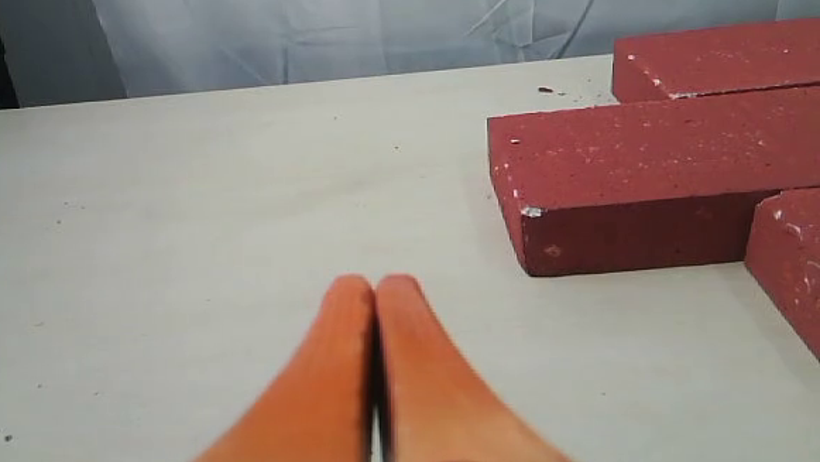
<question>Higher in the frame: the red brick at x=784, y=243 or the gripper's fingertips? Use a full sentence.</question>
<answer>In the frame, the red brick at x=784, y=243 appears higher than the gripper's fingertips.</answer>
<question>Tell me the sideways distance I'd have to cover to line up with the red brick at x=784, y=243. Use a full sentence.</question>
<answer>Compared with the fingertips, the red brick at x=784, y=243 sits off to the side by 20.9 cm to the right.</answer>
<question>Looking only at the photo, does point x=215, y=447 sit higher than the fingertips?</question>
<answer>No.</answer>
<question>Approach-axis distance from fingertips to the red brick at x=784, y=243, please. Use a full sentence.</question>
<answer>The red brick at x=784, y=243 lies ahead of the gripper tips, along the gripper axis, by 21.4 cm.</answer>
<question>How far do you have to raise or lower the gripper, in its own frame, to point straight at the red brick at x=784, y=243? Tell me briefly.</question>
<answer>The gripper should go 9.9 cm down.</answer>
